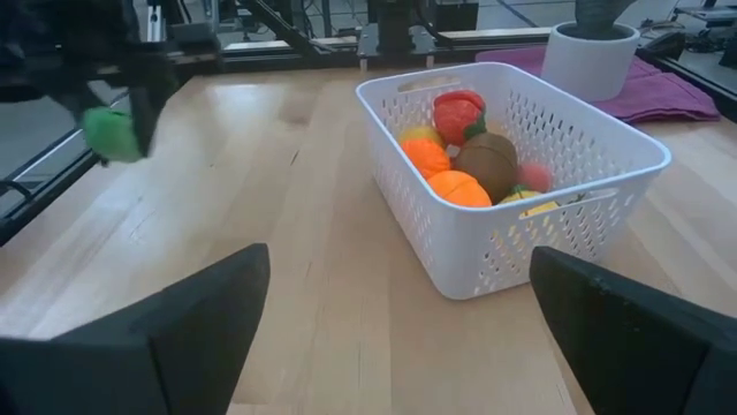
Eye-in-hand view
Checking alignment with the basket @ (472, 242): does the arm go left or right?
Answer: right
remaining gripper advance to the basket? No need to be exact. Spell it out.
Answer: nine centimetres
